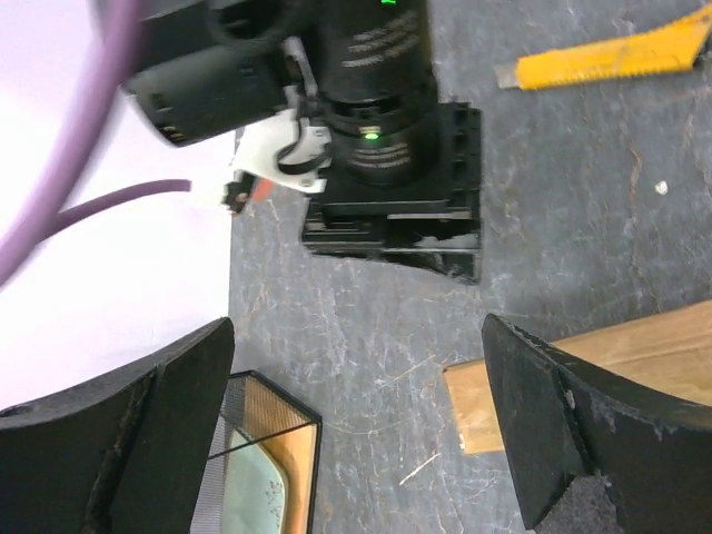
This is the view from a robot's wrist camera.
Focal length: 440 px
1. How much farther forward along the gripper's pointing direction is the yellow utility knife than the fingertips?
about 17.1 centimeters
2. The yellow utility knife left of the gripper? Write 1 for yes and 0 for no.
0
